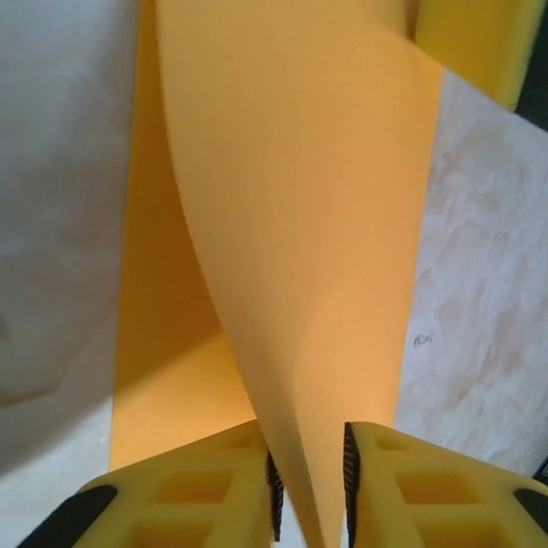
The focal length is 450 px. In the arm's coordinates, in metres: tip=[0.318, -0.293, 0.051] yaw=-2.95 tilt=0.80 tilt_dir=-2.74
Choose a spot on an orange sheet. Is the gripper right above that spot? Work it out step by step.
Orange sheet: pixel (300, 105)
Where the gripper would land: (218, 379)
Offset right in the image ≈ 0.026 m
Offset up in the image ≈ 0.068 m
Image right, in the arm's axes = (cos(yaw), sin(yaw)) = (cos(-2.95), sin(-2.95)) = (-0.982, -0.190)
Image up, in the arm's axes = (-sin(yaw), cos(yaw)) = (0.190, -0.982)
Move = offset right · image right + offset up · image up = 0.026 · (-0.982, -0.190) + 0.068 · (0.190, -0.982) = (-0.013, -0.072) m
Goal = tip + move = (0.318, -0.293) + (-0.013, -0.072) = (0.305, -0.365) m
Distance to move = √((-0.013)² + (-0.072)²) = 0.073 m
Lined up (within 0.02 m)? 0.073 ≥ 0.02, so no
